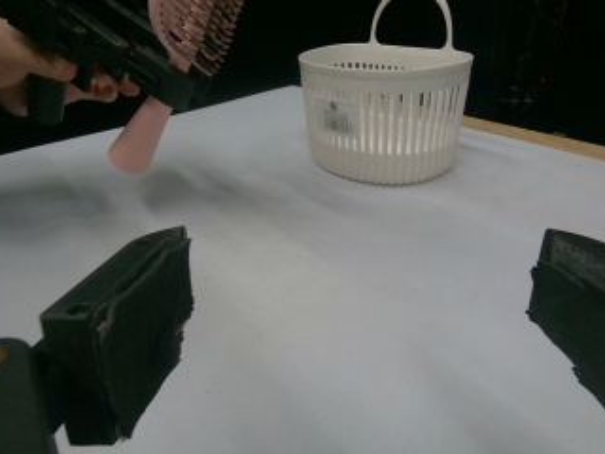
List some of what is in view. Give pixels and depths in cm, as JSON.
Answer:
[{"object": "brush", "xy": [197, 23], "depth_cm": 23.9}, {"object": "basket", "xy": [386, 104], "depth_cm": 32.3}]

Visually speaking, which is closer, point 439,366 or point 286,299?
point 439,366

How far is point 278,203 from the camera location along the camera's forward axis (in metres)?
0.355

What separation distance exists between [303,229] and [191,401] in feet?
0.509

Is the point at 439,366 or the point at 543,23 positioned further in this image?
the point at 543,23

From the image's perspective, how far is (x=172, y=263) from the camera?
8.5 cm

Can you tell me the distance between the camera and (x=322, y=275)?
268 mm

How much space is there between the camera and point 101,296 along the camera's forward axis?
2.66 inches

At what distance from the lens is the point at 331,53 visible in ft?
1.413

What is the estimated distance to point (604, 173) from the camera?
0.363 meters

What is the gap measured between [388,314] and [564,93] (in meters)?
2.007

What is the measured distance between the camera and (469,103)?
5.104 ft

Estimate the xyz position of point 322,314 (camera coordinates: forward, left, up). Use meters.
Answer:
(0.236, -0.012, -0.051)

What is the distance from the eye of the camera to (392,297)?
0.244 m

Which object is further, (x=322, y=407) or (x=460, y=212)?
(x=460, y=212)

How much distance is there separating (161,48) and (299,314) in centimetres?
20.4

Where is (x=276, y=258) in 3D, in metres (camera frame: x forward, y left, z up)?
(0.287, 0.017, -0.022)

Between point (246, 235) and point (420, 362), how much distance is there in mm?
163
